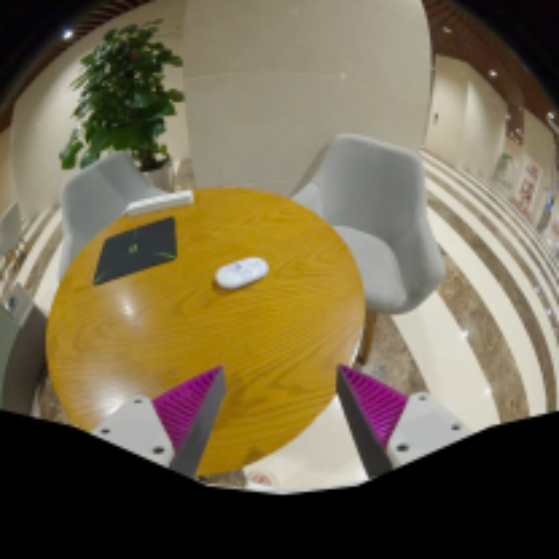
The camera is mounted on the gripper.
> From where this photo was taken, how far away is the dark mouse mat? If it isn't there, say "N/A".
53.5 cm
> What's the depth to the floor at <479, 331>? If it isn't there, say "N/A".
132.4 cm
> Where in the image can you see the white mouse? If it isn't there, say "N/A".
<240, 272>
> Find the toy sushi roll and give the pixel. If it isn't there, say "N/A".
N/A
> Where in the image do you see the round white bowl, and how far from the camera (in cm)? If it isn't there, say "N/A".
N/A
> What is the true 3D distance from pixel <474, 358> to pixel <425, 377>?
52.2 cm
